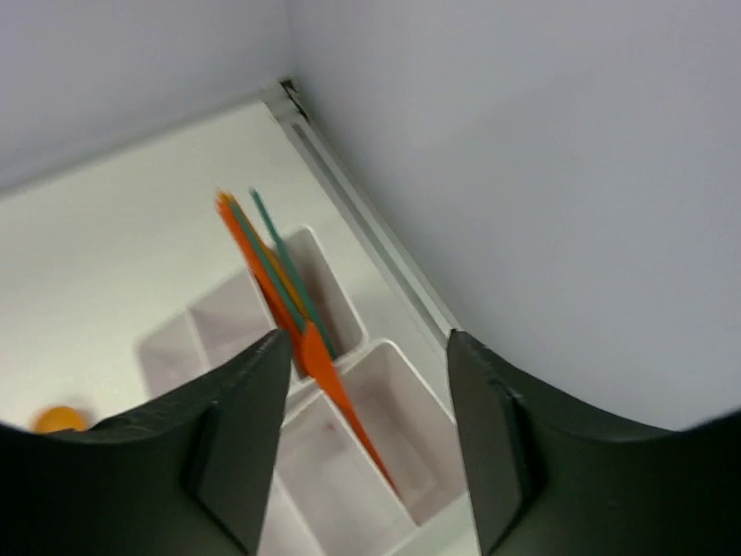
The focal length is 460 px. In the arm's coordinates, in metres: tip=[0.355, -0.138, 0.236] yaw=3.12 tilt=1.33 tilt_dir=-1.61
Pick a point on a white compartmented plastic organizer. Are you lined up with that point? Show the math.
White compartmented plastic organizer: at (332, 506)
Going straight down, the gripper lands at: (351, 418)
Gap right in the image ≈ -0.010 m
Gap up in the image ≈ -0.049 m
Image right, in the arm's axes = (cos(yaw), sin(yaw)) = (cos(3.12), sin(3.12)) = (-1.000, 0.022)
Image up, in the arm's axes = (-sin(yaw), cos(yaw)) = (-0.022, -1.000)
Move = gap right × image right + gap up × image up = -0.010 × (-1.000, 0.022) + (-0.049) × (-0.022, -1.000) = (0.011, 0.049) m
Goal = tip + move = (0.355, -0.138) + (0.011, 0.049) = (0.366, -0.089) m
Length of the move = √(0.011² + 0.049²) = 0.050 m
Lined up (within 0.02 m)? 0.050 ≥ 0.02, so no
